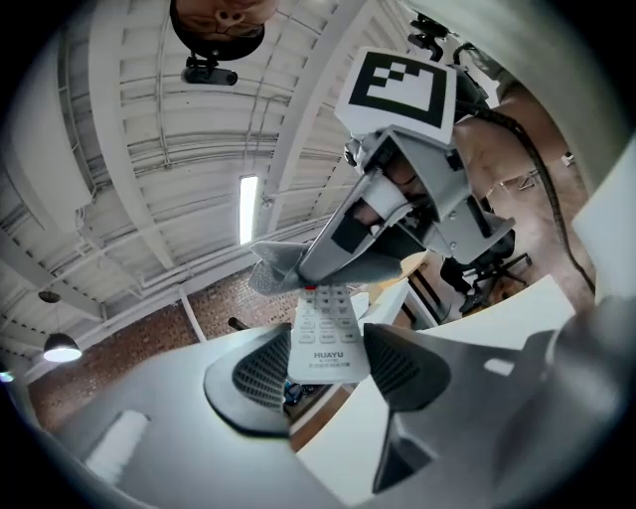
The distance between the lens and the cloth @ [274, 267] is 0.14 m.
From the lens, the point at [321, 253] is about 0.11 m away.
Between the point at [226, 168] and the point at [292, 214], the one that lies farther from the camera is the point at [292, 214].
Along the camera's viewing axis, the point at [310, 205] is 3.66 m out.
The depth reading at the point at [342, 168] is 2.97 m.
